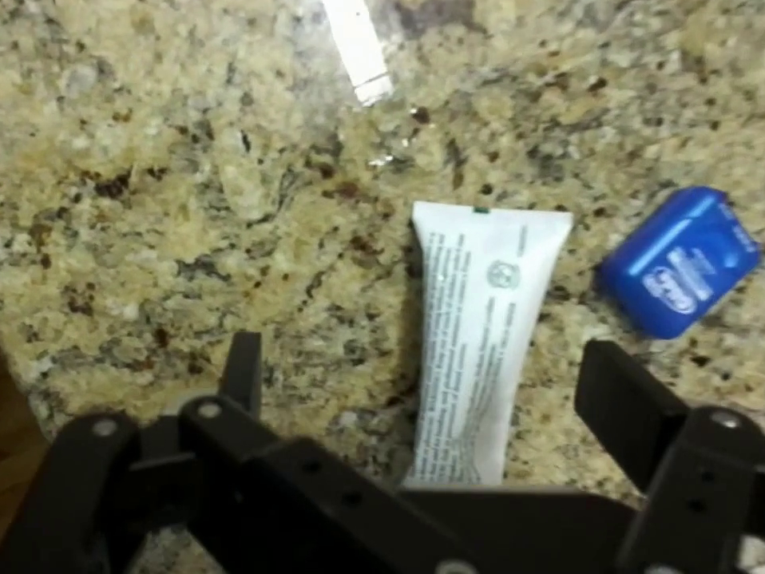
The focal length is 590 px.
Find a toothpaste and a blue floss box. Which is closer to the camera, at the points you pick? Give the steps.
Toothpaste: pixel (489, 249), depth ≈ 20.1 cm
Blue floss box: pixel (681, 261), depth ≈ 22.1 cm
Comparison: 20.1 < 22.1
Closer to the camera: toothpaste
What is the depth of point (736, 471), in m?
0.09
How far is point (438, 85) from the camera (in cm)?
21.0
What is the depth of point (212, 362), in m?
0.21
